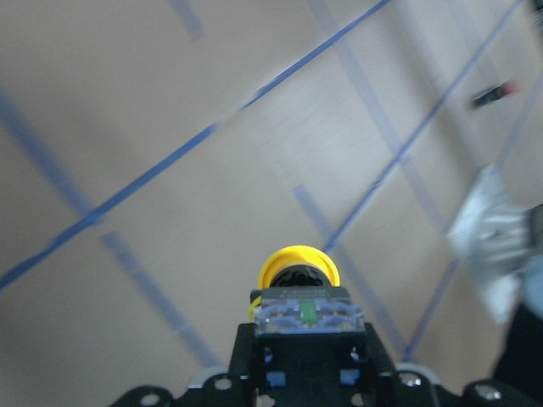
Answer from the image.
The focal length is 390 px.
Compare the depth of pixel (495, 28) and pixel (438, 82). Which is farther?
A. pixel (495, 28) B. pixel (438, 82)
A
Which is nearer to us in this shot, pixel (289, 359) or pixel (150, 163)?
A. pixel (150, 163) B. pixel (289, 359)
B
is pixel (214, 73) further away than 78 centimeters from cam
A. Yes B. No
B
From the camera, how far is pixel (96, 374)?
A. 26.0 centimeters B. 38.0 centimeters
B
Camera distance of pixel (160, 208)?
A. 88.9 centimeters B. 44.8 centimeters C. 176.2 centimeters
B
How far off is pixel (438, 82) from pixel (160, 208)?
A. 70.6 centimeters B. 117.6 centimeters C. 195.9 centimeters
A
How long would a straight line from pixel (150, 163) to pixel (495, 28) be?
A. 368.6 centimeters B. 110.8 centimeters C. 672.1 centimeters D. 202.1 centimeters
B
